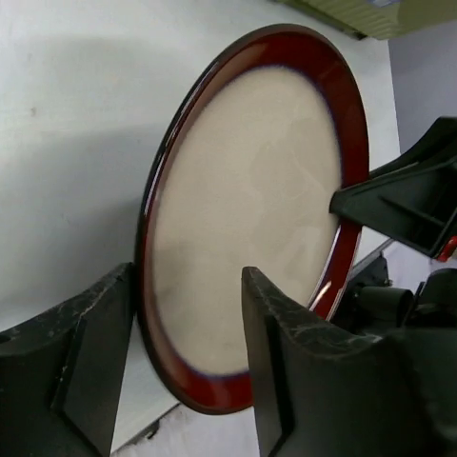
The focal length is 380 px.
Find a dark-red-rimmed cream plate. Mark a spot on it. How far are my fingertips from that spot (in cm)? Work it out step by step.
Where the fingertips would meet: pixel (188, 274), depth ≈ 14.9 cm
Dark-red-rimmed cream plate: pixel (265, 137), depth ≈ 19.1 cm
Forward = object depth − fingertip depth = 19.1 − 14.9 = 4.2 cm
Right of the fingertips ≈ 3.7 cm
Down from the fingertips ≈ -6.5 cm
Distance = √(forward² + right² + down²) = √(4.2² + 3.7² + (-6.5)²) = 8.6 cm
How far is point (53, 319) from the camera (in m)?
0.090
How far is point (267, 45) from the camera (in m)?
0.168
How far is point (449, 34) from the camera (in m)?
0.544
